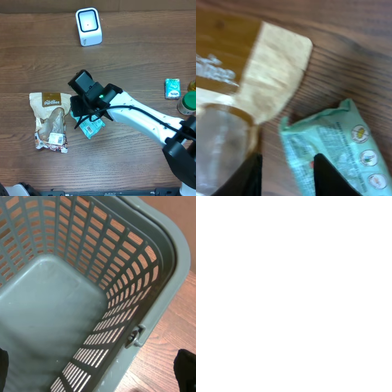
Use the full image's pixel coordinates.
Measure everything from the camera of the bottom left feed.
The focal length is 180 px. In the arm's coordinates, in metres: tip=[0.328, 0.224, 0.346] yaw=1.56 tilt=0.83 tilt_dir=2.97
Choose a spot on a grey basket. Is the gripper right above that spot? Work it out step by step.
Grey basket: pixel (170, 245)
Going straight down, the gripper lands at: (62, 359)
Error right in the image ~ 0.113 m
Error up in the image ~ 0.133 m
Image right, in the arm's axes = (cos(yaw), sin(yaw)) = (cos(1.56), sin(1.56)) = (0.011, 1.000)
Image up, in the arm's axes = (-sin(yaw), cos(yaw)) = (-1.000, 0.011)
Move = error right * image right + error up * image up = 0.113 * (0.011, 1.000) + 0.133 * (-1.000, 0.011) = (-0.132, 0.114) m
Target = tip + move = (0.328, 0.224) + (-0.132, 0.114) = (0.196, 0.338) m
Length of the move = sqrt((-0.132)**2 + 0.114**2) = 0.174 m
Lined up (within 0.02 m)? 0.174 >= 0.02, so no
